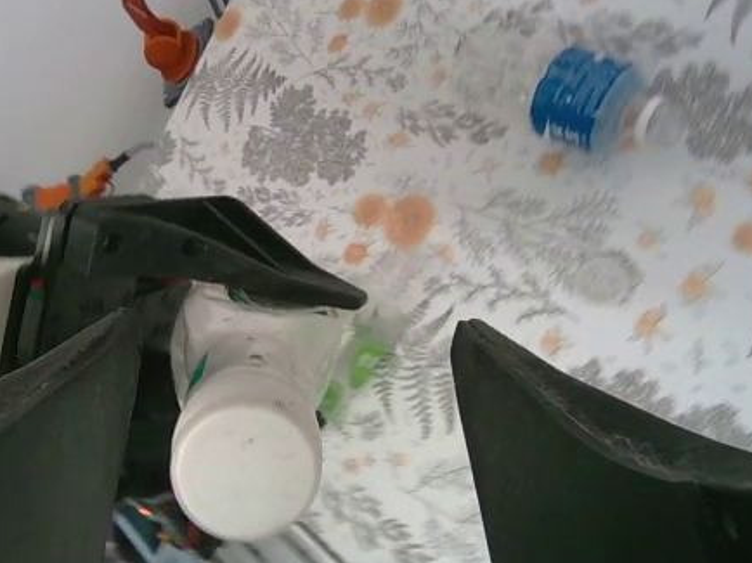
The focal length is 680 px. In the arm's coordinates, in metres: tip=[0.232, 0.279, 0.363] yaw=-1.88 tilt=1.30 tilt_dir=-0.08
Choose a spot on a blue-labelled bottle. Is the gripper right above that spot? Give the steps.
Blue-labelled bottle: at (589, 99)
Where the gripper would land: (674, 433)
Offset right in the image ≈ -0.002 m
Offset up in the image ≈ 0.202 m
Image right, in the arm's axes = (cos(yaw), sin(yaw)) = (cos(-1.88), sin(-1.88)) = (-0.304, -0.953)
Image up, in the arm's axes = (-sin(yaw), cos(yaw)) = (0.953, -0.304)
Move = offset right × image right + offset up × image up = -0.002 × (-0.304, -0.953) + 0.202 × (0.953, -0.304) = (0.193, -0.060) m
Target = tip + move = (0.232, 0.279) + (0.193, -0.060) = (0.425, 0.219) m
Distance to move = √(0.193² + (-0.060)²) = 0.202 m
Lined up (within 0.02 m)? 0.202 ≥ 0.02, so no
